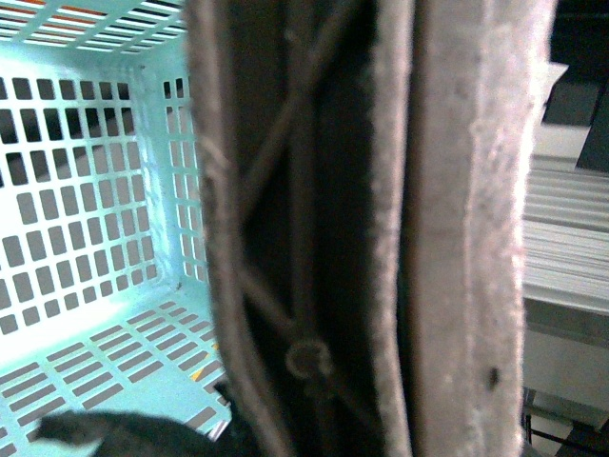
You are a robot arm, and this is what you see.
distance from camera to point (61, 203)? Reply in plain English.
Seen from the camera, point (61, 203) lies at a depth of 0.285 meters.

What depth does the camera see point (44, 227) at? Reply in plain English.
The depth of point (44, 227) is 0.277 meters.

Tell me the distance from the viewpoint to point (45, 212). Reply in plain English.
Along the camera's viewing axis, point (45, 212) is 0.284 meters out.

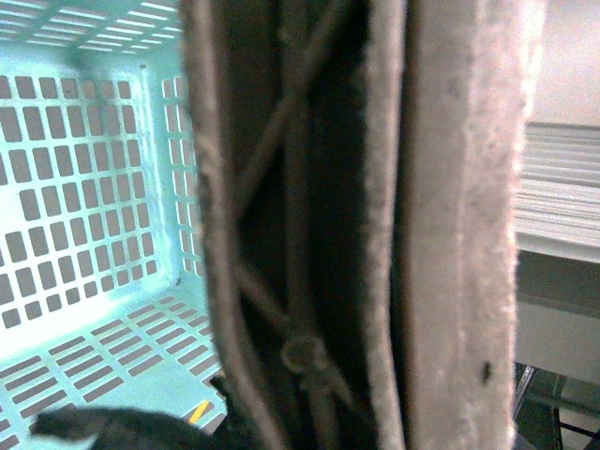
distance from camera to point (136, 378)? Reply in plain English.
Seen from the camera, point (136, 378) lies at a depth of 0.266 meters.

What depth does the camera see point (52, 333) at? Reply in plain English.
The depth of point (52, 333) is 0.288 meters.

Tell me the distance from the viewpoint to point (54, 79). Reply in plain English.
Along the camera's viewing axis, point (54, 79) is 0.252 meters out.

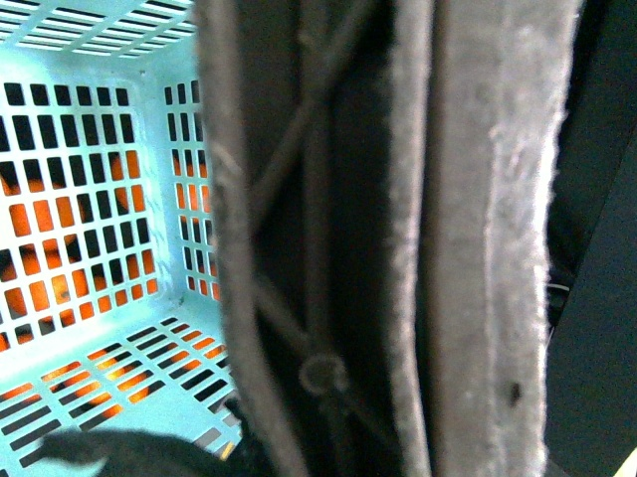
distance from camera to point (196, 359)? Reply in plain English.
Seen from the camera, point (196, 359) lies at a depth of 0.292 meters.

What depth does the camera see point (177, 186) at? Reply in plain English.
The depth of point (177, 186) is 0.324 meters.

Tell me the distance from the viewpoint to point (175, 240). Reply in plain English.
Along the camera's viewing axis, point (175, 240) is 0.335 meters out.

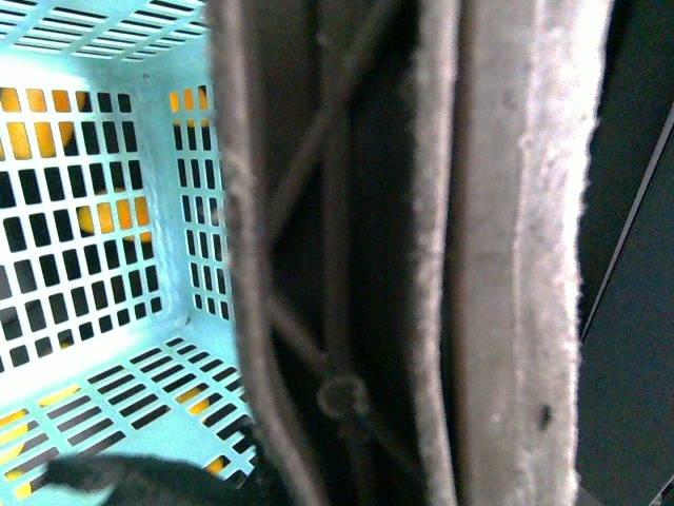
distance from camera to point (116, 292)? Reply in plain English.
Seen from the camera, point (116, 292) lies at a depth of 0.314 meters.

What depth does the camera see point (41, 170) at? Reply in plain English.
The depth of point (41, 170) is 0.262 meters.

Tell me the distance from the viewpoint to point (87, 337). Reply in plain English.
Along the camera's viewing axis, point (87, 337) is 0.309 meters out.

